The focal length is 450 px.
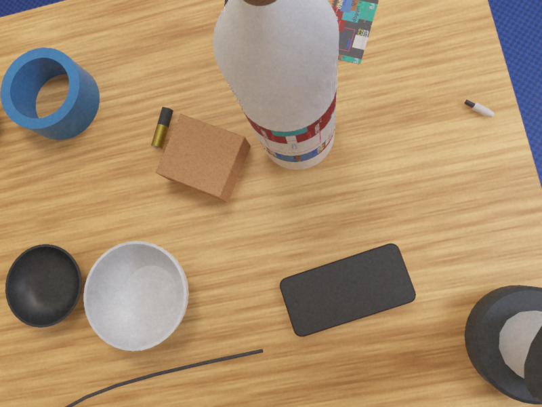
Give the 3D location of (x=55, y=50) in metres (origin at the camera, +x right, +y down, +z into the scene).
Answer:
(-0.259, -0.184, 0.542)

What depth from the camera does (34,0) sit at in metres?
1.52

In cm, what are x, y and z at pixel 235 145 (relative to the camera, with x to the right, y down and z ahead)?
(-4.0, -6.5, 50.2)

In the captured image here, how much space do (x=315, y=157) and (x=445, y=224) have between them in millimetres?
165

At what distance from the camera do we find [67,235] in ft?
1.84

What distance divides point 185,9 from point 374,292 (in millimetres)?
423

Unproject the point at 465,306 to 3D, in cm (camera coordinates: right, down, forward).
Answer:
(21.1, 11.3, 49.0)

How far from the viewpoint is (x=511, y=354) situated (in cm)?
41.7

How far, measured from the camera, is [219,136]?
1.660 feet

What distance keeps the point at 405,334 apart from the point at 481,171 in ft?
0.66

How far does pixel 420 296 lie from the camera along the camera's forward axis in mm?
497

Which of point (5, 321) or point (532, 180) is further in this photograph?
point (5, 321)

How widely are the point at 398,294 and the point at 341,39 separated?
0.31m

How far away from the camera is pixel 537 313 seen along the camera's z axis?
1.401ft

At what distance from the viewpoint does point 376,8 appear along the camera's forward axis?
0.55 metres

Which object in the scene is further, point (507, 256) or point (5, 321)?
point (5, 321)

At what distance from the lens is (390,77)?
0.54 metres

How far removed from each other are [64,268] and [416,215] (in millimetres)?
425

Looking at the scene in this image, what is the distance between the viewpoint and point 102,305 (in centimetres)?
51.4

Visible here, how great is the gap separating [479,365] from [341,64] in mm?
365
